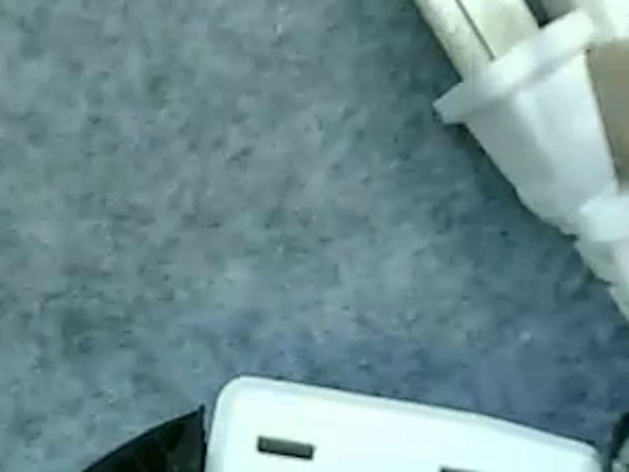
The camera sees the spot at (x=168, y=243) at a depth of 130 mm.
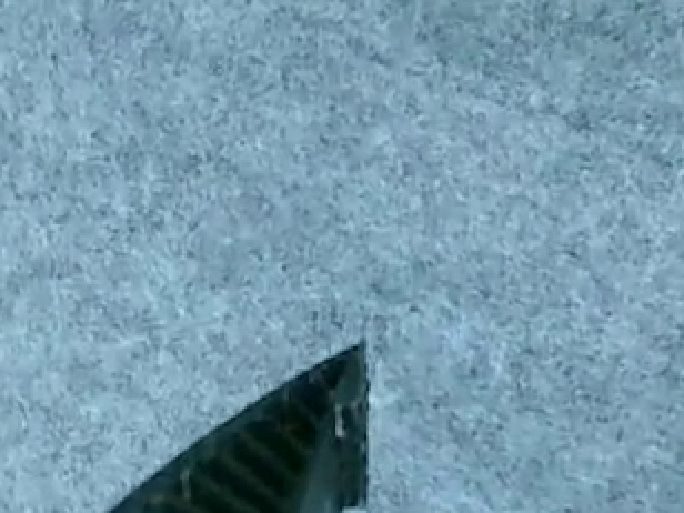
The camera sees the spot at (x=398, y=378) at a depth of 210 mm.
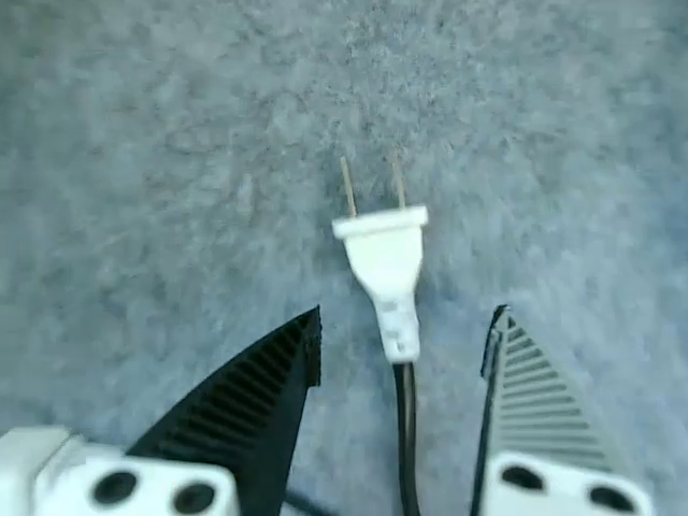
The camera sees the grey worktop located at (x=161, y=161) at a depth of 139 mm.
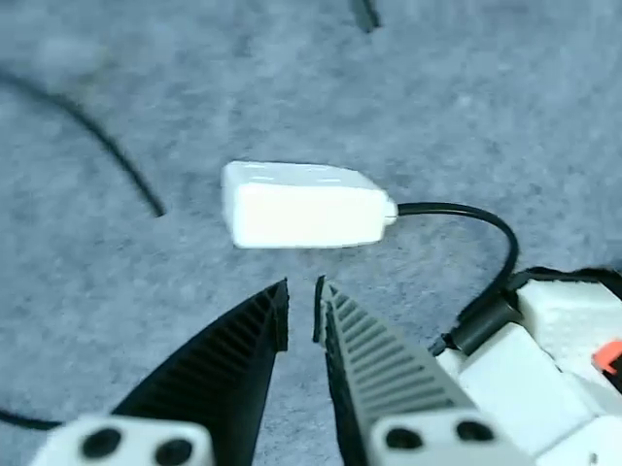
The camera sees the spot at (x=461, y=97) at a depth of 152 mm.
